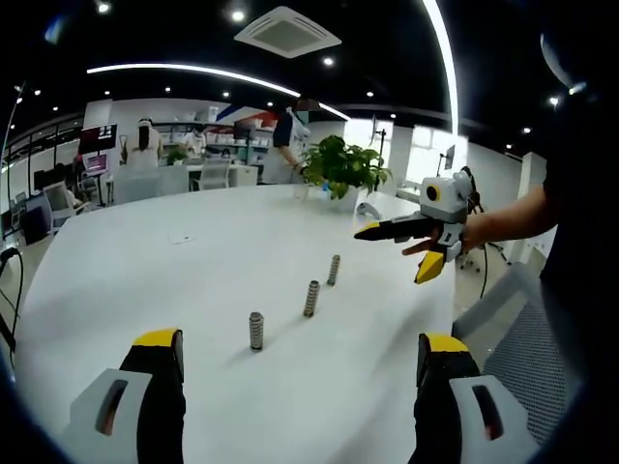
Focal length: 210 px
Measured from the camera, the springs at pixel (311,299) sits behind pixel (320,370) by 0.077 m.
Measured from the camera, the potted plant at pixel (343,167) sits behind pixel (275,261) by 0.404 m.
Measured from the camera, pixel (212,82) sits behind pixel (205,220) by 2.871 m.
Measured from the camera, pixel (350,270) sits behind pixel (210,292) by 0.131 m.
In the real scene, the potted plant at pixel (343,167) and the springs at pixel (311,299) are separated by 0.687 m, point to point.
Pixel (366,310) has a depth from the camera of 0.307 m.
